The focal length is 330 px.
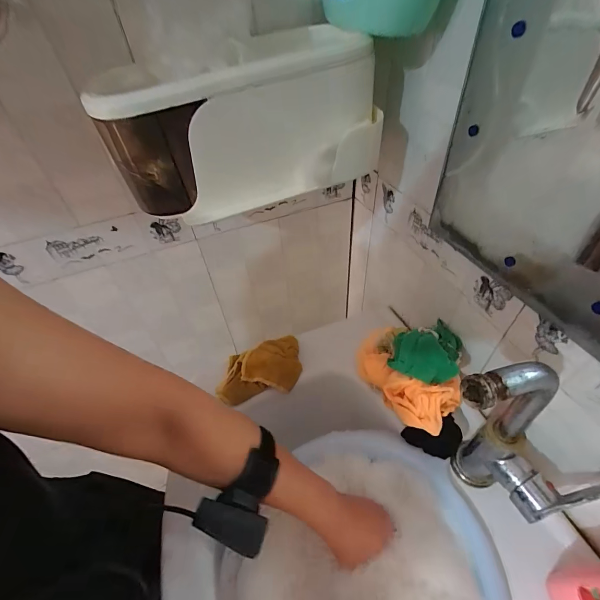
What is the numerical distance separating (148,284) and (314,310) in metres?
0.349

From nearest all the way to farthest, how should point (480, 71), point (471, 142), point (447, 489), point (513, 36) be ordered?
point (513, 36), point (480, 71), point (471, 142), point (447, 489)

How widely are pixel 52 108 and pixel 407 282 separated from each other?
546 millimetres

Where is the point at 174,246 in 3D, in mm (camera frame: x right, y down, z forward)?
(-210, -89, 546)

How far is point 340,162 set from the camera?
1.214ft

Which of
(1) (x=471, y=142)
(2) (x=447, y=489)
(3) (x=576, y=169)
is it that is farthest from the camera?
(3) (x=576, y=169)

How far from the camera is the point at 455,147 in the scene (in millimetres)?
372

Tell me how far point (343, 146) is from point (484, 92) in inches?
5.58

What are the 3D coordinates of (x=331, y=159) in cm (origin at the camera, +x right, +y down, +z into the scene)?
(3.4, -15.5, 36.3)

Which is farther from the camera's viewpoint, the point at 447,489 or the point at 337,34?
the point at 447,489

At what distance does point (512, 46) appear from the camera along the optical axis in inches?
11.07

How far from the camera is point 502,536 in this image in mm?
389

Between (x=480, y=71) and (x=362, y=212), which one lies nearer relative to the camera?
(x=480, y=71)

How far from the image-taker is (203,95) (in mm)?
303

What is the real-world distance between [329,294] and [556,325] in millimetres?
439

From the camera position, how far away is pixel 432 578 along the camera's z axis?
352 millimetres

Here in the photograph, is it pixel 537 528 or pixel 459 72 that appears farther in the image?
pixel 537 528

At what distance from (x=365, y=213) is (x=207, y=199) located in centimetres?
34.6

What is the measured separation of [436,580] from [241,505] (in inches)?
8.97

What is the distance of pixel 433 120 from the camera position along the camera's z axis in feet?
1.255

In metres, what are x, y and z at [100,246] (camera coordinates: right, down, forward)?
(-0.302, -0.082, 0.497)

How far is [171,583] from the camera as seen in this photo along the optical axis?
0.358 meters

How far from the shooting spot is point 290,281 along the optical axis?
26.99 inches
